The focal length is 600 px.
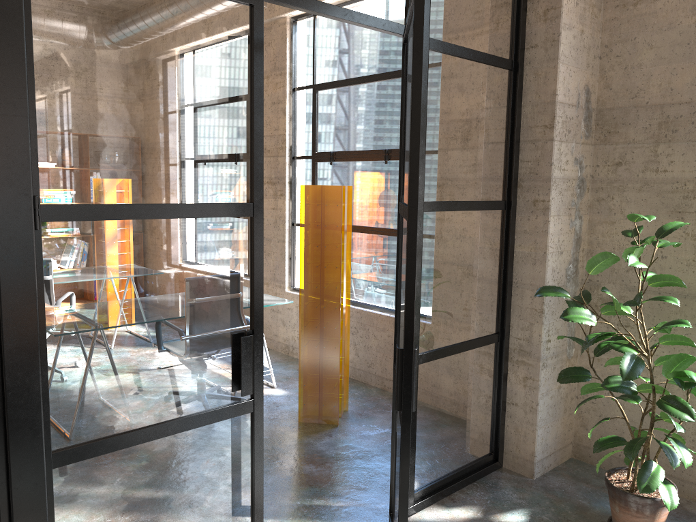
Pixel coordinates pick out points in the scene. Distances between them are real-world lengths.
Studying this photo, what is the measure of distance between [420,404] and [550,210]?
4.09 feet

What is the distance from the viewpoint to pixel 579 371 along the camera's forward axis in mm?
3096

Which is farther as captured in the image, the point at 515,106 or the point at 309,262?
the point at 309,262

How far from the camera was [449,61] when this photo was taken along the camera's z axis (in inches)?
115

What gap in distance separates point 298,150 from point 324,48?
93cm

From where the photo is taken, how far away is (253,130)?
2.21 meters

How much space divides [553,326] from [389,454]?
1.26 meters

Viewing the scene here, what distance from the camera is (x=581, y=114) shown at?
3371 mm

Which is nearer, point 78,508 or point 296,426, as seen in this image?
point 78,508

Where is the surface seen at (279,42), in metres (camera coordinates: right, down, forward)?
(-0.63, -2.02, 5.59)

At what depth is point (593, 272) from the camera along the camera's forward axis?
9.49ft

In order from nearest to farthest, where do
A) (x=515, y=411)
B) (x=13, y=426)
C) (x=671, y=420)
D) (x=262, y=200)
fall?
(x=13, y=426) < (x=262, y=200) < (x=671, y=420) < (x=515, y=411)

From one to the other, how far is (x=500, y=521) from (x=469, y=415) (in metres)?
0.57

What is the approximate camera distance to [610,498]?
2924 millimetres

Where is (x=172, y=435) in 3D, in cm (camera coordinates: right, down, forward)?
(-61, 61, 211)

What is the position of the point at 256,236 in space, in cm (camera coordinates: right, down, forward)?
(-34, -9, 226)

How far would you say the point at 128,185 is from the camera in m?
1.92

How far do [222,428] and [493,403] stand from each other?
183cm

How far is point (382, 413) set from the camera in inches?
173

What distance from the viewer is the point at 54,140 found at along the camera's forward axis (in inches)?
69.4

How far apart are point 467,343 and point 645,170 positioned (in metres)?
1.35

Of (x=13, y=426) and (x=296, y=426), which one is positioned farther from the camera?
(x=296, y=426)

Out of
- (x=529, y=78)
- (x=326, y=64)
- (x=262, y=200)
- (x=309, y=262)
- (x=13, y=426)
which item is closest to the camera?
(x=13, y=426)
